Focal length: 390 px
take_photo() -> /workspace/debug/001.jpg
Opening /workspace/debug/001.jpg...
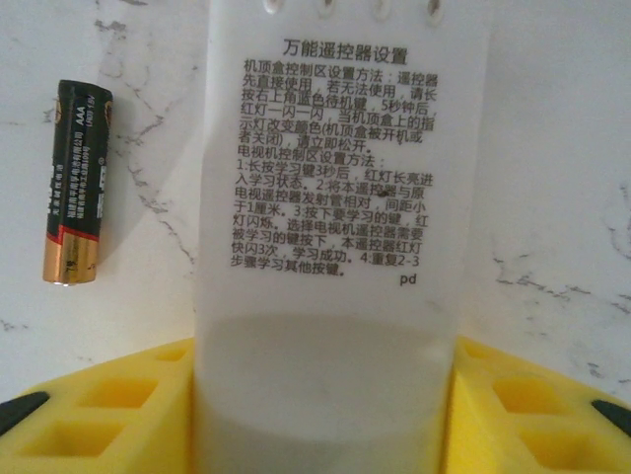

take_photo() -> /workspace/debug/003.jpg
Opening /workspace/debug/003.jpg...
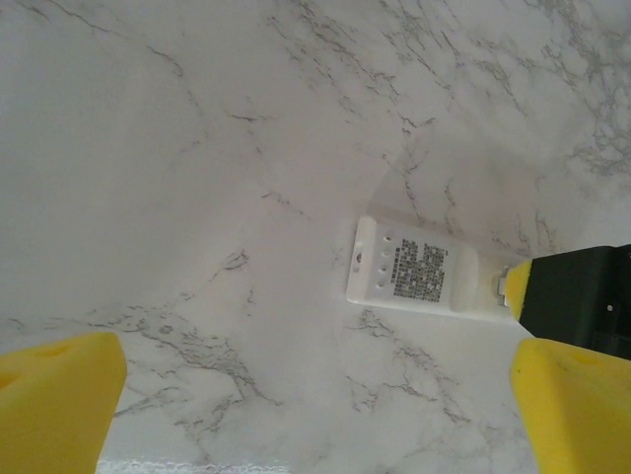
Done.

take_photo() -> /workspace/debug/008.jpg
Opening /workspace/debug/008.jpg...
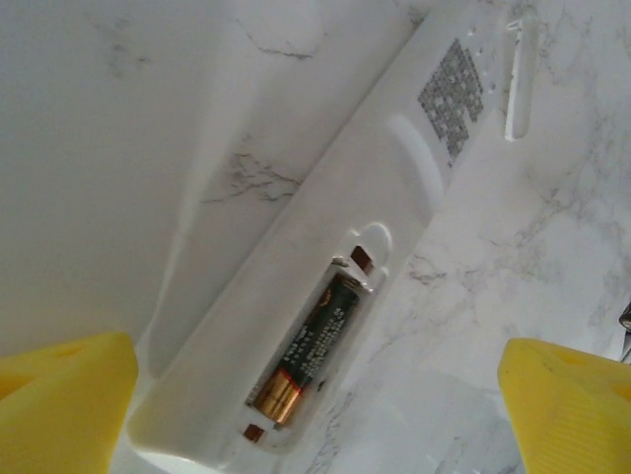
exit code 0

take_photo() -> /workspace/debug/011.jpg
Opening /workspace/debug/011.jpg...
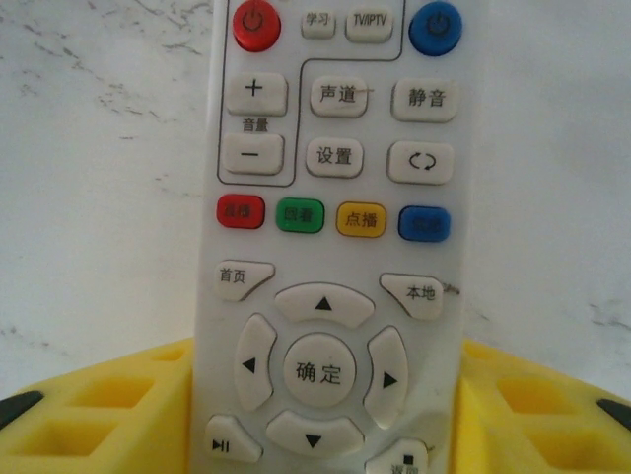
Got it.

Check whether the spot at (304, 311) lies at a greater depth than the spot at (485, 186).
no
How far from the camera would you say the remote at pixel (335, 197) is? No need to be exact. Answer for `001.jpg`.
I'd estimate 6cm.
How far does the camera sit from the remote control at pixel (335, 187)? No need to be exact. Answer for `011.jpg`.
It's 7cm away.
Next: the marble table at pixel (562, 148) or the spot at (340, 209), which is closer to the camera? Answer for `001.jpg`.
Should be the spot at (340, 209).
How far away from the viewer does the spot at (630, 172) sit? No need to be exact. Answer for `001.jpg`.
Around 9cm.
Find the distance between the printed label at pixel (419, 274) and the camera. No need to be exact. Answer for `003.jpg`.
Looks like 22cm.
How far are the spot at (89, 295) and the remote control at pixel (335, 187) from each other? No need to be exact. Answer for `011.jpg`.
I get 8cm.
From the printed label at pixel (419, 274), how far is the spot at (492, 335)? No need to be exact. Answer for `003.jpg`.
I get 10cm.
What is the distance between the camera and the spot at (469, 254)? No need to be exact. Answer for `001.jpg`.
Close to 9cm.
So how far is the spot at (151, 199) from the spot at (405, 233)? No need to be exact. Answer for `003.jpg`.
Roughly 14cm.
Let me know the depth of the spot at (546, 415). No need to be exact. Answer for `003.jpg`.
I'd say 8cm.
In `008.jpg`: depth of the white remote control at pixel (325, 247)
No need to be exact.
11cm, roughly.
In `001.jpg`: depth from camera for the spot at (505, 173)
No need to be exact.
9cm.
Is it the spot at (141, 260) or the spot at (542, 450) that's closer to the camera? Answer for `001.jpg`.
That would be the spot at (542, 450).
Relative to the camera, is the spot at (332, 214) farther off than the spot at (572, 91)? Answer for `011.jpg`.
no
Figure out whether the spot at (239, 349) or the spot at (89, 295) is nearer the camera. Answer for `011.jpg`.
Looks like the spot at (239, 349).
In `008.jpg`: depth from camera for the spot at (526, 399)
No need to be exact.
Approximately 8cm.
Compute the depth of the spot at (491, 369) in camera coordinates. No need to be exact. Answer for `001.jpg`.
It's about 7cm away.
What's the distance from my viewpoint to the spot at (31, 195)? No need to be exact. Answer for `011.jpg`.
It's roughly 10cm from the lens.
